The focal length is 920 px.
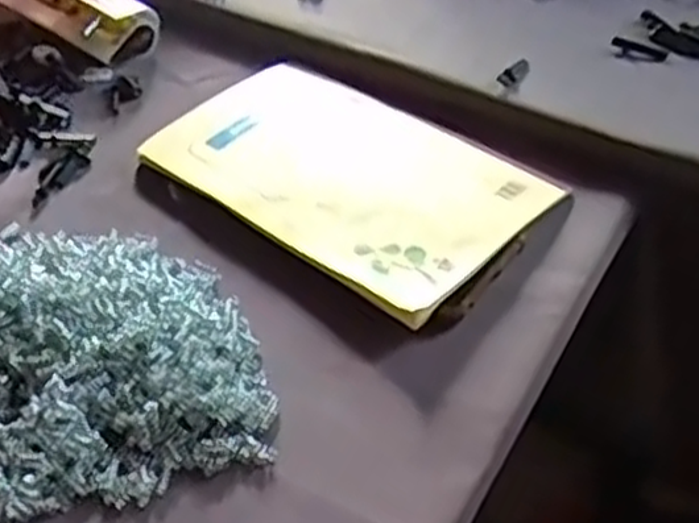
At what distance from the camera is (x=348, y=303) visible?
18.17 inches

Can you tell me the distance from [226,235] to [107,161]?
0.102m

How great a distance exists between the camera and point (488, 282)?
1.554 ft

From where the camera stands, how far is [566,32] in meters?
0.619

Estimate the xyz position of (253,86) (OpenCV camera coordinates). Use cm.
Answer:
(-6.1, -11.1, 58.1)

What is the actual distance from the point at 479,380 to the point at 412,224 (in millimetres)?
93

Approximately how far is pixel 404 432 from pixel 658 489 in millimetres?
476

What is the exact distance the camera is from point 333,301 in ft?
1.524

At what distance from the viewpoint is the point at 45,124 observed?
569 mm

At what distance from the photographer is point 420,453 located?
0.400 metres

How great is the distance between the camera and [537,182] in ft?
1.717

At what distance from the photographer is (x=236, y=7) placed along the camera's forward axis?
0.648 m

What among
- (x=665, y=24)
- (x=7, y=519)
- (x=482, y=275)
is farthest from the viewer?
(x=665, y=24)

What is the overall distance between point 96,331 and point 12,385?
0.146ft

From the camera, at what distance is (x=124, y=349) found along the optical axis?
1.374ft

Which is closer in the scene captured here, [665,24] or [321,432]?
[321,432]

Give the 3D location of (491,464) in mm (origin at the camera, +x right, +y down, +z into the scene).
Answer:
(59, 85, 394)

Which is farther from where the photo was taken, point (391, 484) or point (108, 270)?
point (108, 270)

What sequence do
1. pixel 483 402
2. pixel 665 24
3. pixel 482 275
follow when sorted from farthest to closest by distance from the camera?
1. pixel 665 24
2. pixel 482 275
3. pixel 483 402

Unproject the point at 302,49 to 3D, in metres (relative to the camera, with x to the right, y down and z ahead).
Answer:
(-0.031, -0.142, 0.613)

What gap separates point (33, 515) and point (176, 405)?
2.88 inches

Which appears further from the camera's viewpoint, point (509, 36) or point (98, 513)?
point (509, 36)

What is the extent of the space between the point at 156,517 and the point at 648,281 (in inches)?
13.62
